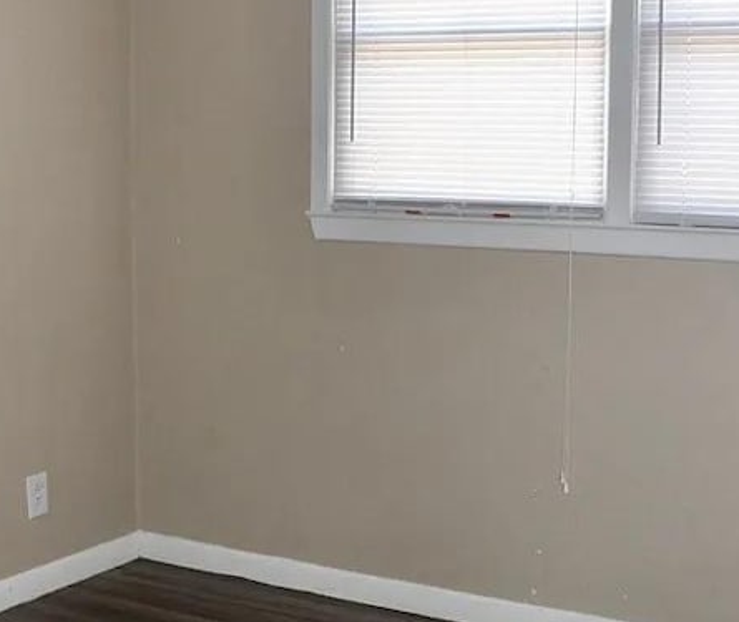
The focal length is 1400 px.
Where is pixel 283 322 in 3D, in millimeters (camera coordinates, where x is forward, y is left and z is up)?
(4214, 261, -35)

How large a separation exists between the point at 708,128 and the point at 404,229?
90cm

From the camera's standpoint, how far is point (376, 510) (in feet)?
13.5

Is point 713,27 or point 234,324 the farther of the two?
point 234,324

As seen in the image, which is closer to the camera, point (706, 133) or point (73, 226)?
point (706, 133)

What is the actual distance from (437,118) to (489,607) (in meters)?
1.38

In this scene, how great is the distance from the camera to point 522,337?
382cm

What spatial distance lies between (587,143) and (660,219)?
11.1 inches

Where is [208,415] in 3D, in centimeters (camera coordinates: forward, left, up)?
(438, 51, -33)

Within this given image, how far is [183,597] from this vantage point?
13.7ft

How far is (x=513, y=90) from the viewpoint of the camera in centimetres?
376

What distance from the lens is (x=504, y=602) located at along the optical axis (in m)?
3.93

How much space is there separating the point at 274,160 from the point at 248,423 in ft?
2.68

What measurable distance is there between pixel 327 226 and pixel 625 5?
42.2 inches

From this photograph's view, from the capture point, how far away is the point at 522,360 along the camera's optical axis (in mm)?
3829

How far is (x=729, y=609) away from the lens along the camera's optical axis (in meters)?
3.62

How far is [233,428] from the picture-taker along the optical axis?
4341 mm

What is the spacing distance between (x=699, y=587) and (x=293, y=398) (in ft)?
4.31

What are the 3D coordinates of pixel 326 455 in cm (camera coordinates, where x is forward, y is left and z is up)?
(418, 13, -43)

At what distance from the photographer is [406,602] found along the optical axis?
13.4 feet

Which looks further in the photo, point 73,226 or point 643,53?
point 73,226
